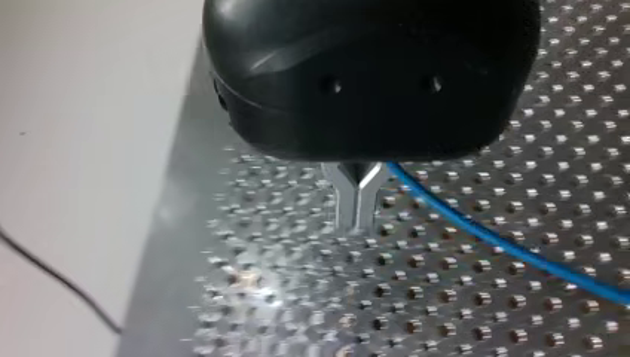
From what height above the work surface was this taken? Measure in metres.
0.289
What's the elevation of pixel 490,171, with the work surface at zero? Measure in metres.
0.000
